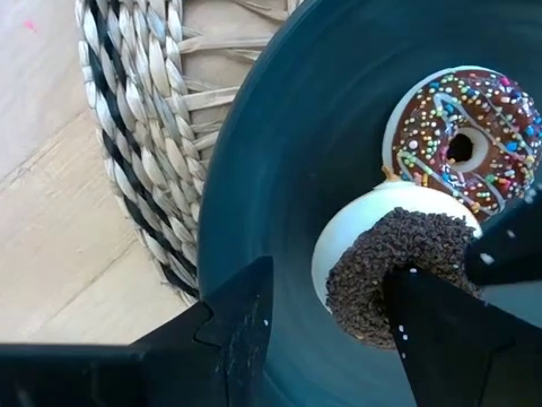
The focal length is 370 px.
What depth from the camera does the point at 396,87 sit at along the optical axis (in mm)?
115

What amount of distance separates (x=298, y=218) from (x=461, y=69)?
0.067 m

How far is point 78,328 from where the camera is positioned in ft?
0.465

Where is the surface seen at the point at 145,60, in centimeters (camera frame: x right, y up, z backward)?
(-4.0, 4.6, -11.9)

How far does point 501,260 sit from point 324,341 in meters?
0.076

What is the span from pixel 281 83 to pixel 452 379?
0.258ft

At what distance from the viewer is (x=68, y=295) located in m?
0.138

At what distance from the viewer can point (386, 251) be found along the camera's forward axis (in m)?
0.087

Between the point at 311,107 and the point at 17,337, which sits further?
the point at 17,337

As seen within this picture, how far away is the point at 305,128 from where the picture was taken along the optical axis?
0.112 m

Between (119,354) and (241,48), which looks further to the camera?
(241,48)

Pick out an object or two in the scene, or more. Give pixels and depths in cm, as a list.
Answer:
- white donut (394, 266): 8.8 cm
- black plate (293, 170): 11.6 cm

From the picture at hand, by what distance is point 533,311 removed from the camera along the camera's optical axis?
142 millimetres

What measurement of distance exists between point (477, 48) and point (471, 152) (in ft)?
0.111

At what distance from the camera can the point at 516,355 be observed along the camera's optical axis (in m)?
0.048

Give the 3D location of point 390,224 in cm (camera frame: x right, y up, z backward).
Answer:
(2.8, -0.5, -8.5)

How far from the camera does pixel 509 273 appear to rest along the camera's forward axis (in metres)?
0.075

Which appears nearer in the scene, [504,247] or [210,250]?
[504,247]
